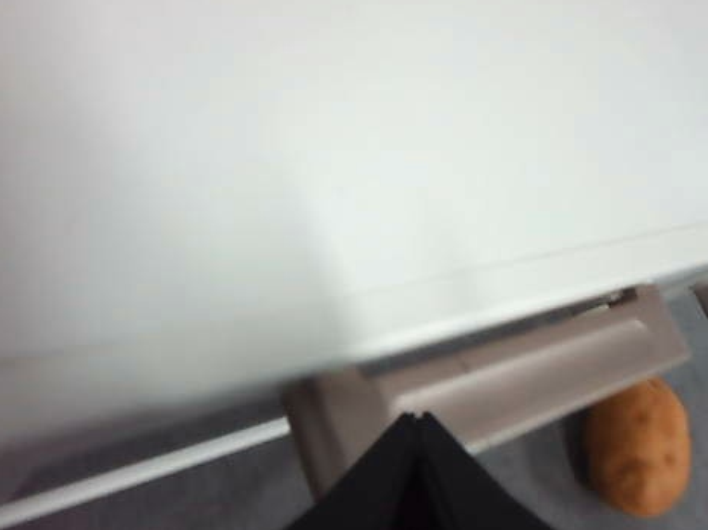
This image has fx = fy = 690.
From where the picture was taken, the potato at pixel <637, 448> is about 40.3 cm away.
The lateral move that lines the hand up with the handle at pixel <526, 372> is 2.7 cm right.
In this image, the potato at pixel <637, 448> sits on the gripper's right.
